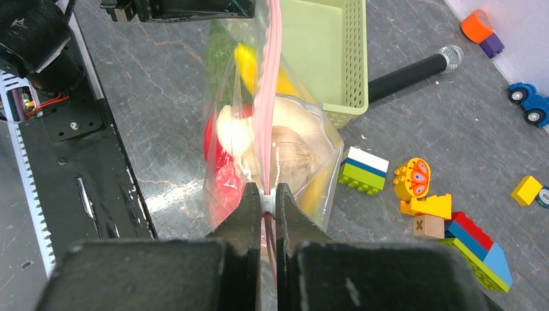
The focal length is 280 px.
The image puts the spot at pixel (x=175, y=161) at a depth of 41.1 centimeters.
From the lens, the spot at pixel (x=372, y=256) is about 3.3 centimeters away.
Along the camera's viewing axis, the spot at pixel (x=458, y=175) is 47.1 centimeters out.
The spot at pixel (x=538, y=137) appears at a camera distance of 52.2 centimeters.
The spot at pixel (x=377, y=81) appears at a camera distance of 47.2 centimeters.
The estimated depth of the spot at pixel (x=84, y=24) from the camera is 46.1 centimeters.
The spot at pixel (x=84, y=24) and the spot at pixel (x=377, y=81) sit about 49.9 centimeters from each other.
